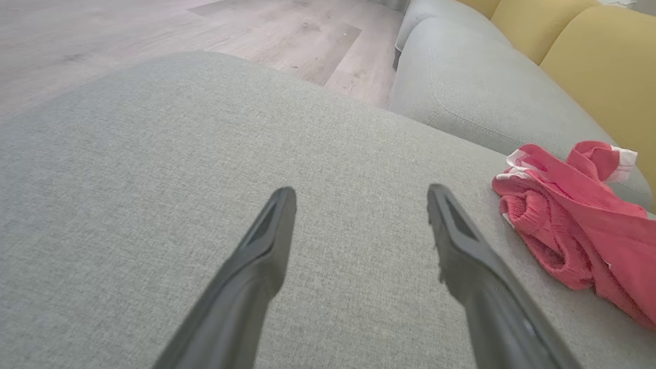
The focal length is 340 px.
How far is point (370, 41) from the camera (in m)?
2.21
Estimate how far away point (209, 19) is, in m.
1.54
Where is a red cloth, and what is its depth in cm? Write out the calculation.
Pixel: (607, 250)
Endpoints: (566, 284), (651, 220)
Apparent span = √((651 - 566)² + (284 - 220)²) = 106 px
True span ≈ 7.6 cm
Depth = focal length × true span / apparent span = 340 × 7.6 / 106 = 24.4 cm
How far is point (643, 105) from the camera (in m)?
0.89
